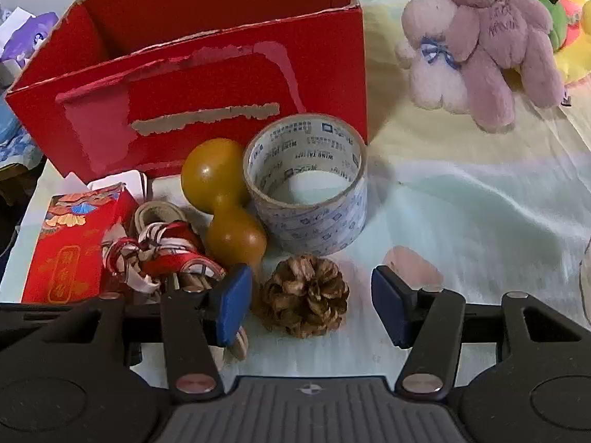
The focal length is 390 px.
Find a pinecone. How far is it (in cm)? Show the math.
Pixel: (305, 297)
Opposite edges: (260, 287), (348, 305)
Apparent size = √((348 - 260)² + (305 - 287)²) = 90 px
Actual size ≈ 5.2 cm
Depth = focal length × actual size / apparent size = 390 × 5.2 / 90 = 22.5 cm
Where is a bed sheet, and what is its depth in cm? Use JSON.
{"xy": [494, 194], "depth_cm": 27.7}
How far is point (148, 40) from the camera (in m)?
0.405
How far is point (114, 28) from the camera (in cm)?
38.2
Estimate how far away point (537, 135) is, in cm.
31.2
